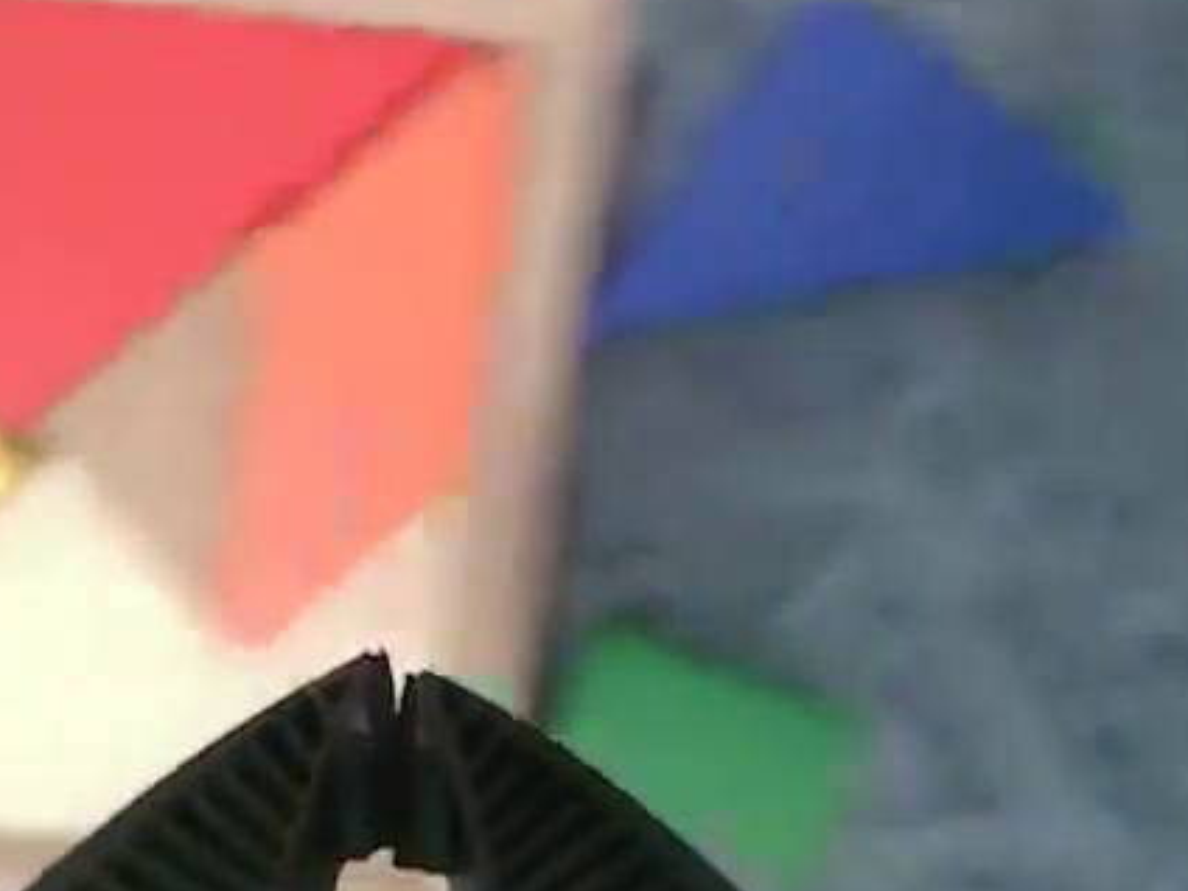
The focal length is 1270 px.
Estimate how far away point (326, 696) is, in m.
0.119
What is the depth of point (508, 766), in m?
0.112
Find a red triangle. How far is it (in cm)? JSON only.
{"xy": [35, 172], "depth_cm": 15.4}
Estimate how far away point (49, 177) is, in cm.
15.4
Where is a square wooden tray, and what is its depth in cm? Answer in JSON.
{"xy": [578, 247], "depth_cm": 15.7}
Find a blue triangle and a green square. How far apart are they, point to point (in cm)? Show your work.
Blue triangle: at (830, 172), depth ≈ 15.0 cm
Green square: at (710, 749), depth ≈ 16.2 cm
Gap across the image ≈ 7.1 cm
Depth gap = 16.2 − 15.0 = 1.2 cm
Distance = √(gap across the image² + depth gap²) = √(7.1² + 1.2²) = 7.2 cm
